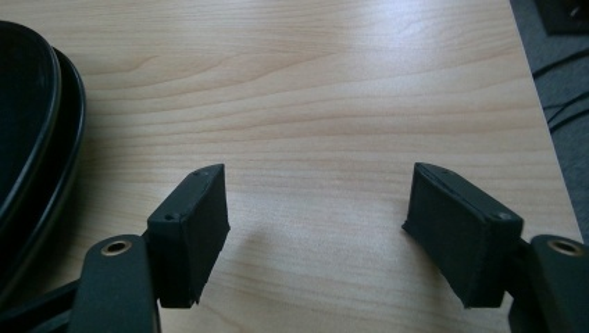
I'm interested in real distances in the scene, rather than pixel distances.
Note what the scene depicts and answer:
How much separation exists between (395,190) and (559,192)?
0.055 metres

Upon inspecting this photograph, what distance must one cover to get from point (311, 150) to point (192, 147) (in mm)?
57

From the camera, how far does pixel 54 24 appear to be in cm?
22.7

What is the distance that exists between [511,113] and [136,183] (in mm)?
164

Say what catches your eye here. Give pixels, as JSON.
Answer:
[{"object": "plate", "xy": [27, 139]}]

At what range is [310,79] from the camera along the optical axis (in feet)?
0.499

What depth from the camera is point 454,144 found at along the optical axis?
0.395 feet

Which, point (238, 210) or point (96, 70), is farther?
point (96, 70)

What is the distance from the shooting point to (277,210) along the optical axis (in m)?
0.119

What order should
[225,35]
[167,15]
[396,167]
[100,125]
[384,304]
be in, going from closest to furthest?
[384,304]
[396,167]
[100,125]
[225,35]
[167,15]

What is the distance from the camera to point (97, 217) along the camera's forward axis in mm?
131

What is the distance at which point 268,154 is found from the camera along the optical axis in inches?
5.22

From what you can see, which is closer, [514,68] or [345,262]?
[345,262]

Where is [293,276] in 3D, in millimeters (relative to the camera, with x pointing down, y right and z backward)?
(38, 0, -105)

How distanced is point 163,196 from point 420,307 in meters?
0.108

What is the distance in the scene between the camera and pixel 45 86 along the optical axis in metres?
0.125

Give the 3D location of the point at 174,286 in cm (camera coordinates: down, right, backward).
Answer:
(2.7, -2.7, -6.8)

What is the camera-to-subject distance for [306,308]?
0.099 metres
